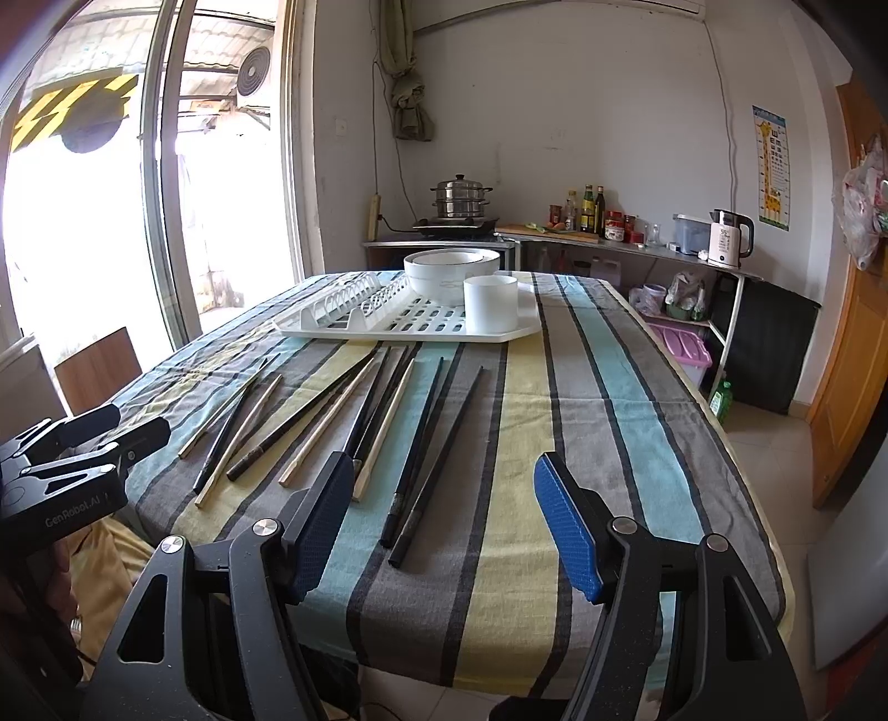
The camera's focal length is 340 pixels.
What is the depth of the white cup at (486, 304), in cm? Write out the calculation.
Physical size ≈ 6.3 cm
Endpoints: (465, 305), (517, 303)
Size in the image = √((517 − 465)² + (305 − 303)²) = 52 px
Depth = focal length × physical size ÷ size in the image = 340 × 6.3 ÷ 52 = 41.2 cm
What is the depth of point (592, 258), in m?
1.50
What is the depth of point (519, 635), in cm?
12.3
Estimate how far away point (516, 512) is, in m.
0.20
